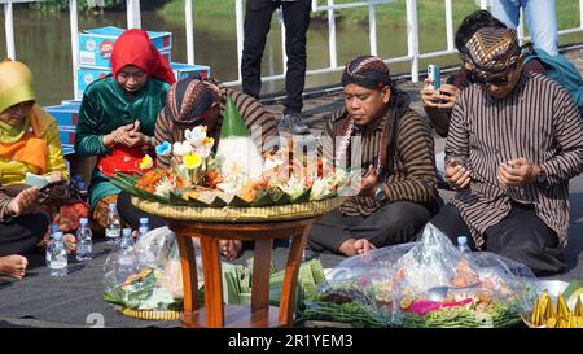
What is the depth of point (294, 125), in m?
14.43
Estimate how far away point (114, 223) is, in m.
11.09
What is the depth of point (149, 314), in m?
8.87
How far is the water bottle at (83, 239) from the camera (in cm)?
1066.9
